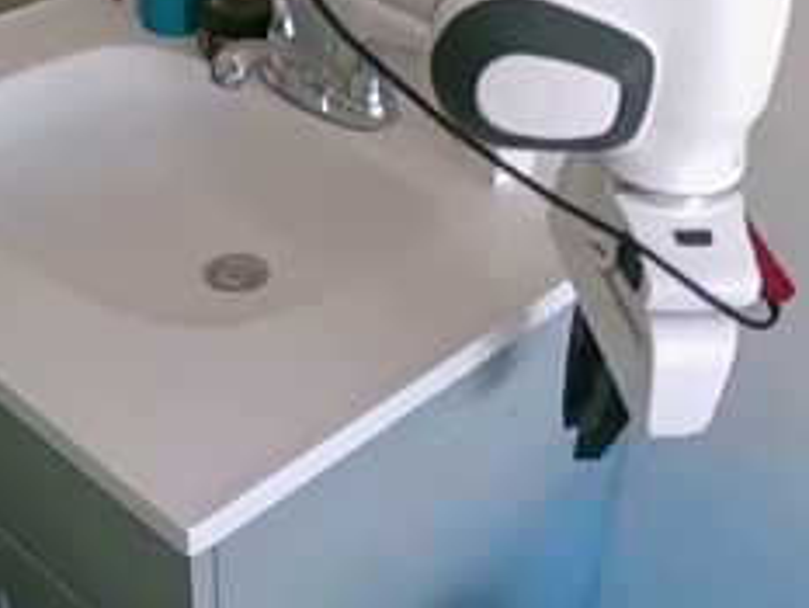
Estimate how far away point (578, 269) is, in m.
0.819
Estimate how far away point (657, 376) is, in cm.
70.2
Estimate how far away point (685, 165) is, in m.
0.693
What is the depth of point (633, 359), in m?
0.733
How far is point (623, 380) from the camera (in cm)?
74.7
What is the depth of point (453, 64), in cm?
65.7
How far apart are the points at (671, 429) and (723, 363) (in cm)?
4.6
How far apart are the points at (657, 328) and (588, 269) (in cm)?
11.3
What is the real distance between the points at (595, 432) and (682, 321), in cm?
15.3
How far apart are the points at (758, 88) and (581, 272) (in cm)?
17.8
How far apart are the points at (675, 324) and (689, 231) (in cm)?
4.9
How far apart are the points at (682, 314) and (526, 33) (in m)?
0.170
